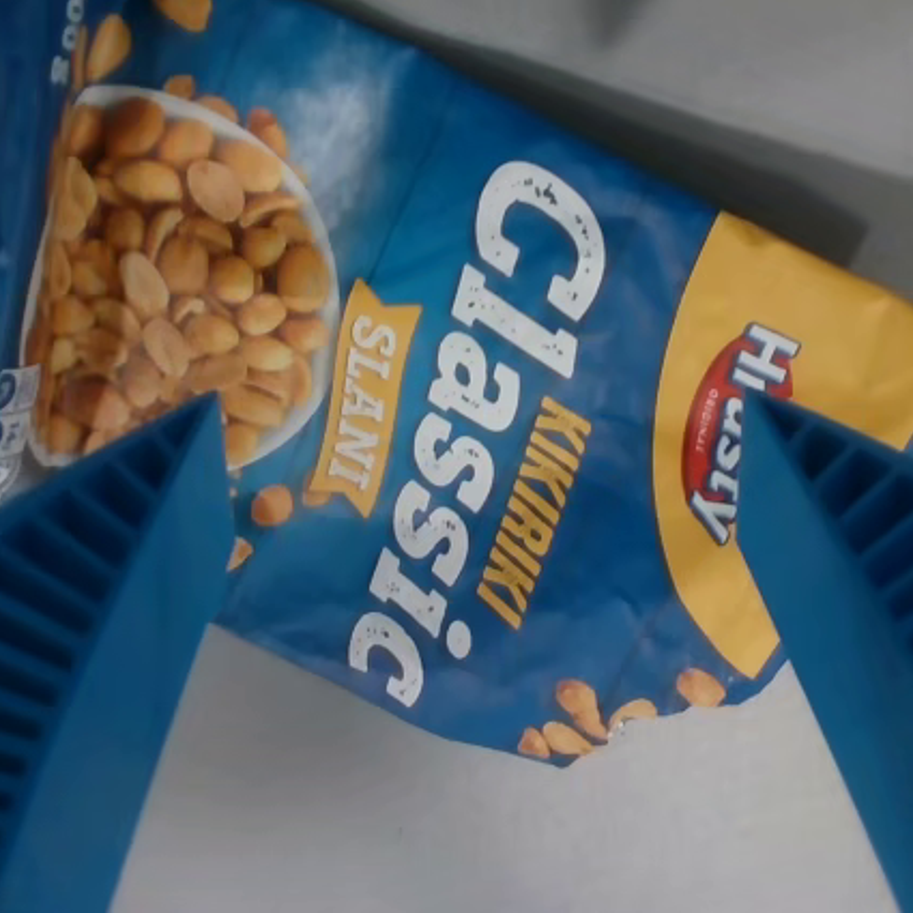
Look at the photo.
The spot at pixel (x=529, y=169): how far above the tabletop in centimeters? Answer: roughly 1.8 cm
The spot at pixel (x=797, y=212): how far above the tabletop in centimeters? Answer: roughly 0.0 cm
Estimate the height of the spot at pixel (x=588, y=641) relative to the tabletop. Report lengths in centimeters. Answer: roughly 3.2 cm
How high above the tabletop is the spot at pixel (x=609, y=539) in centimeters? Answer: roughly 2.9 cm
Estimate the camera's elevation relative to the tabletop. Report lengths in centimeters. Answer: roughly 27.6 cm
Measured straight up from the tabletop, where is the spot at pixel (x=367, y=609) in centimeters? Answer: roughly 1.8 cm
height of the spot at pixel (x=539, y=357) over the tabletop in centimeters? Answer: roughly 2.1 cm
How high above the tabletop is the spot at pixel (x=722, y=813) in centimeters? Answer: roughly 0.0 cm
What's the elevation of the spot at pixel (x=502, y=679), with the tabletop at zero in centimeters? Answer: roughly 2.8 cm
